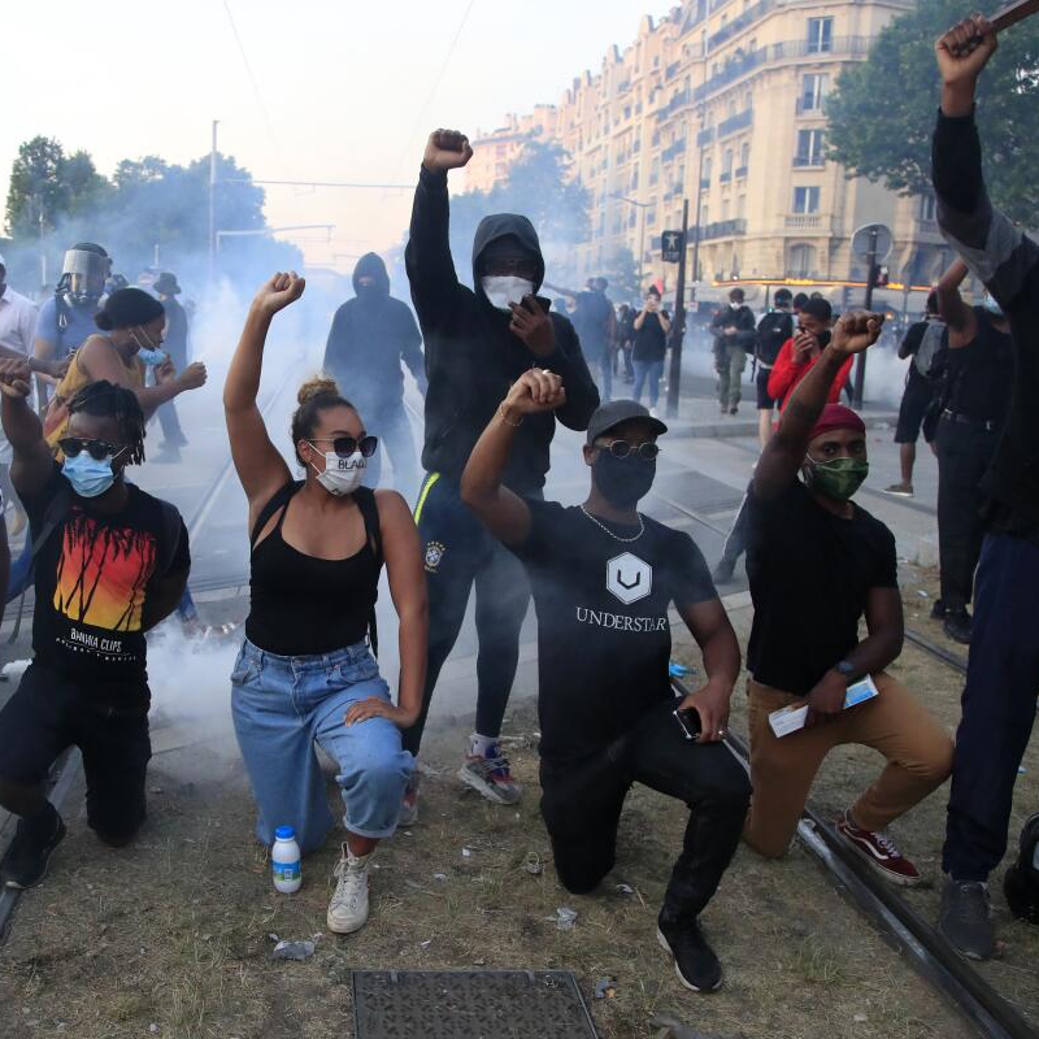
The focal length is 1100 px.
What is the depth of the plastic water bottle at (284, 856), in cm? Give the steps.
Endpoints: (285, 826), (287, 894)
Actual size ~ 20.8 cm
Apparent size = sqrt((287 - 285)**2 + (894 - 826)**2) = 68 px
Depth = focal length * actual size / apparent size = 1100 * 20.8 / 68 = 336.5 cm
